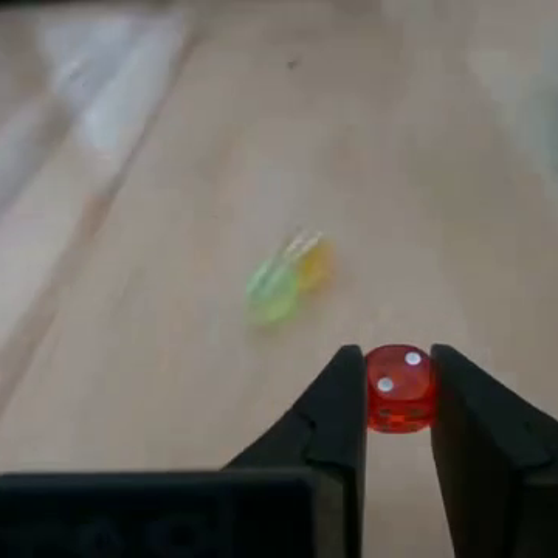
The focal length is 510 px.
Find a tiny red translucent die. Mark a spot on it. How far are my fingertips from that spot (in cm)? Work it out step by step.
Where the fingertips would meet: at (396, 372), depth ≈ 10.9 cm
Tiny red translucent die: at (399, 386), depth ≈ 9.1 cm
Ahead = object depth − fingertip depth = 9.1 − 10.9 = -1.8 cm
Right of the fingertips ≈ -0.1 cm
Down from the fingertips ≈ 0.0 cm
Straight-line distance = √(ahead² + right² + down²) = √((-1.8)² + (-0.1)² + 0.0²) = 1.8 cm
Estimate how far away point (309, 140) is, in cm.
26.1
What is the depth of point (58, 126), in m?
0.289
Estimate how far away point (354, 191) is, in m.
0.224
